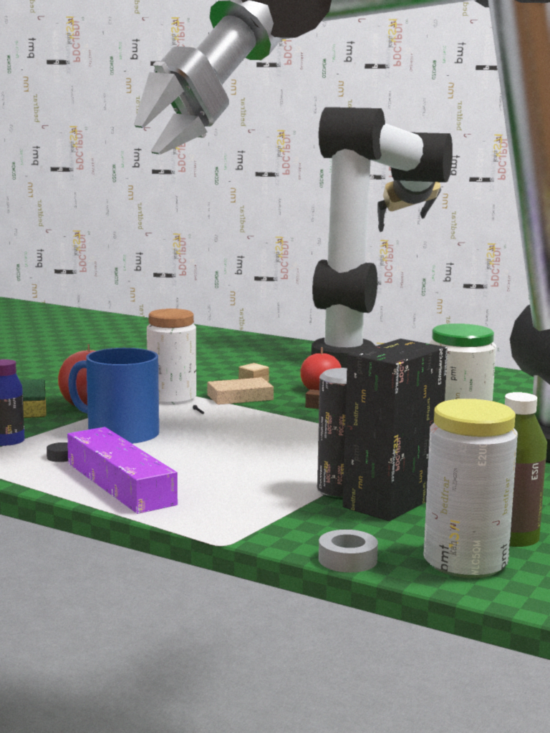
- How far is the mug at (120,391) from the cap at (57,452) (m)? Roughly is fine.
- 0.1 m
- depth from camera for the box at (240,391)
Measure in m. Roughly is fine.
- 1.5 m
- Say the depth of the cap at (57,452). Measure in m. Roughly is fine.
- 1.3 m
- Depth reading at the jar at (174,353) (m)? Roughly is fine.
- 1.5 m
- Report the depth value at the mug at (120,391). Measure in m. Roughly is fine.
- 1.3 m
